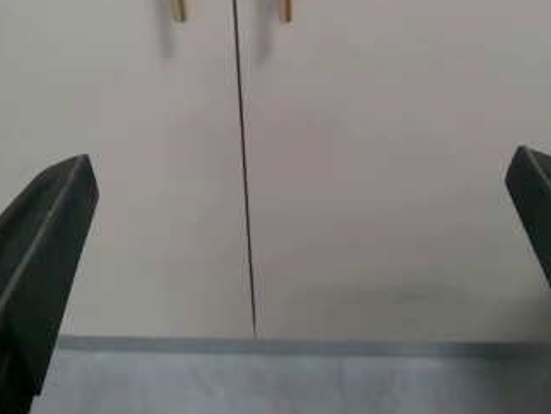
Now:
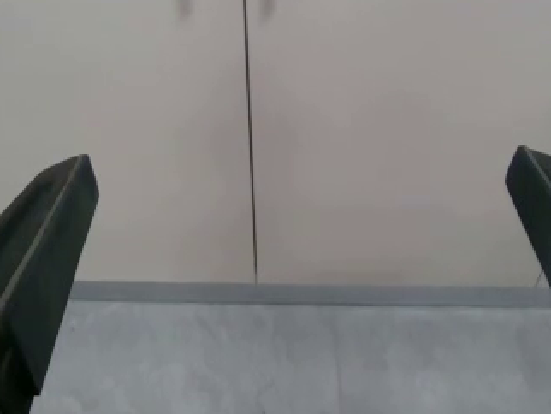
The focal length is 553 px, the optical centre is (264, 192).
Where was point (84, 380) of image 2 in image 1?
out of view
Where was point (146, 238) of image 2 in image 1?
[131, 294]
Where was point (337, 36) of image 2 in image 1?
[346, 82]
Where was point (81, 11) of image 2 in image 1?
[46, 54]
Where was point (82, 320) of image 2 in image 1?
[66, 374]
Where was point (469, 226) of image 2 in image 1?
[492, 282]
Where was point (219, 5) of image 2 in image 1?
[207, 48]
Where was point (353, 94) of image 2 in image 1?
[363, 145]
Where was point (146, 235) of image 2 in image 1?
[131, 290]
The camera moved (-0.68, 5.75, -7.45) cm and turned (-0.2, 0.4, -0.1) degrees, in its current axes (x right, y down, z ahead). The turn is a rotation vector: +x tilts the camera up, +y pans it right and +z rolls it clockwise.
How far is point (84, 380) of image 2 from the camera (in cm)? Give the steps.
Match in image 1: out of view, so can't triangulate
Depth by eye ≈ 80.5 cm
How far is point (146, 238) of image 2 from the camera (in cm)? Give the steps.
Match in image 1: (131, 294)
Lens distortion: small
With the camera's turn undone = (131, 294) rotated by (0.2, -0.4, 0.1) degrees = (127, 292)
Shift in y = 292 − 238 = 54 px
Pixels from centre = 292 − 192 = 100 px
Depth = (focal length × move down − pixels from centre × move ahead) ÷ shift = (553 × 5.75 − 100 × (-7.45)) ÷ 54 = (3179.75 − (-745)) ÷ 54 = 3924.75 ÷ 54 = 72.7 cm
